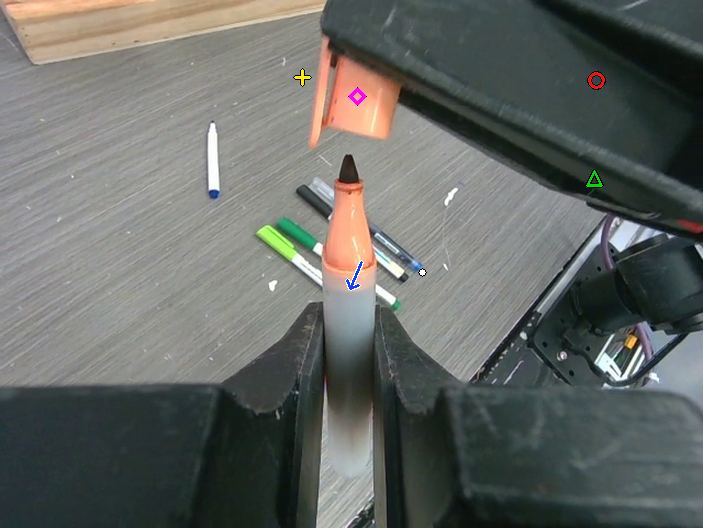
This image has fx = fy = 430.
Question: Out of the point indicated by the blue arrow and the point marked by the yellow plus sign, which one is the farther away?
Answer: Given the point indicated by the blue arrow and the point marked by the yellow plus sign, the farther one from the lens is the point marked by the yellow plus sign.

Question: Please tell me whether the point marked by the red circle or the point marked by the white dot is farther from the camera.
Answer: Between the point marked by the red circle and the point marked by the white dot, the more distant from the lens is the point marked by the white dot.

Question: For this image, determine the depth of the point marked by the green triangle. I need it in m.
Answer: The estimated depth of the point marked by the green triangle from the camera is 0.082 m.

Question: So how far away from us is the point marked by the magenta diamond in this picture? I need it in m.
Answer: Along the camera's viewing axis, the point marked by the magenta diamond is 0.088 m out.

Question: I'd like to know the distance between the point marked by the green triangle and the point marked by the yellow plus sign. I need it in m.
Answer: The estimated distance from the point marked by the yellow plus sign to the point marked by the green triangle is 0.471 m.

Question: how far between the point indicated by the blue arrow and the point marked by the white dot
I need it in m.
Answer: The real-world distance between the point indicated by the blue arrow and the point marked by the white dot is approximately 0.346 m.

